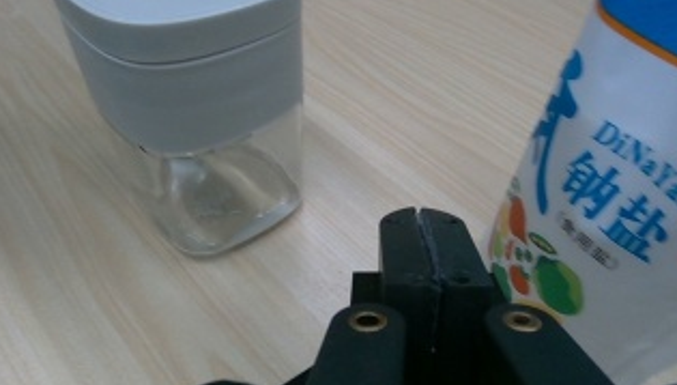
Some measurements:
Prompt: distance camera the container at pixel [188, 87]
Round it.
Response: Somewhere near 15 cm.

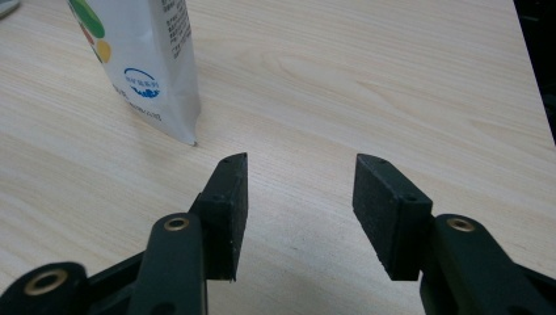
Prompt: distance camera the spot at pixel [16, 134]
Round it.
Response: Somewhere near 17 cm.

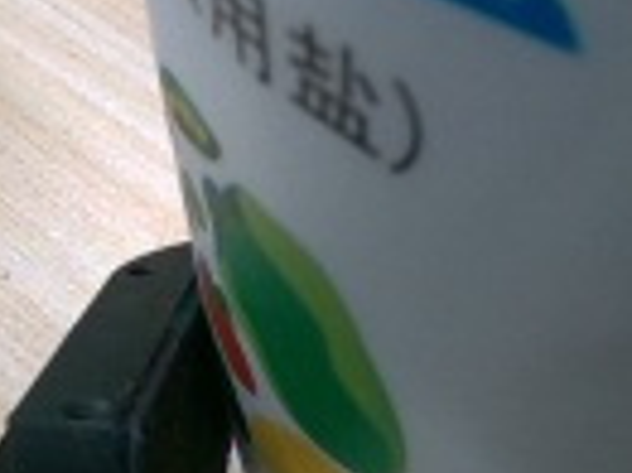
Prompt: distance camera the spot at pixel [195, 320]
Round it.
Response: Somewhere near 9 cm.

